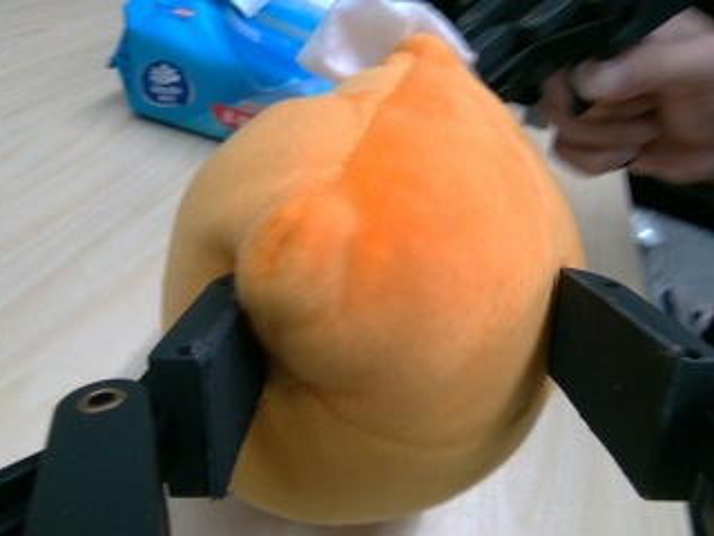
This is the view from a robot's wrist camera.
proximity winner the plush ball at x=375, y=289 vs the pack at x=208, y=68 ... the plush ball
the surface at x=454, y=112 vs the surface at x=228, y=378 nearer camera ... the surface at x=228, y=378
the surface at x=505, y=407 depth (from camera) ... 0.091 m
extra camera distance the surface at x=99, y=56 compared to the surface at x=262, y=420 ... 0.281 m
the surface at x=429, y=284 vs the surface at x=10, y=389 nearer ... the surface at x=429, y=284
